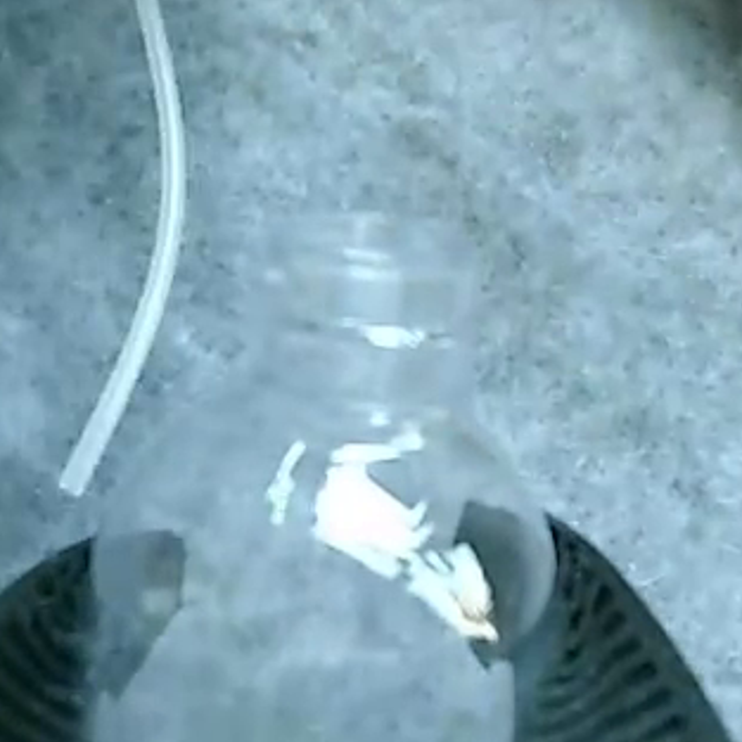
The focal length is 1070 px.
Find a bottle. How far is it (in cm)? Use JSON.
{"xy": [321, 555], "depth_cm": 10.5}
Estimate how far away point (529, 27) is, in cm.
17.3
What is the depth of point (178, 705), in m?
0.100
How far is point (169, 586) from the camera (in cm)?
10.6
